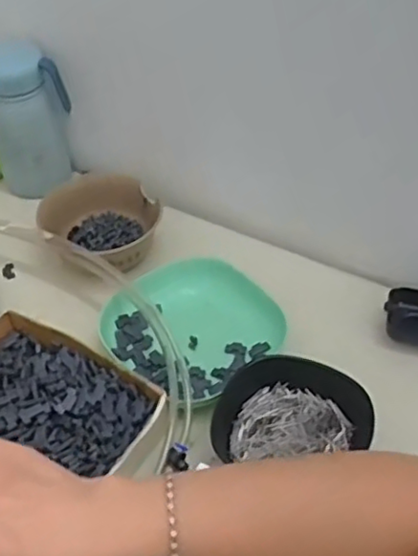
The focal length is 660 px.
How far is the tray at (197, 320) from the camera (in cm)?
55.9
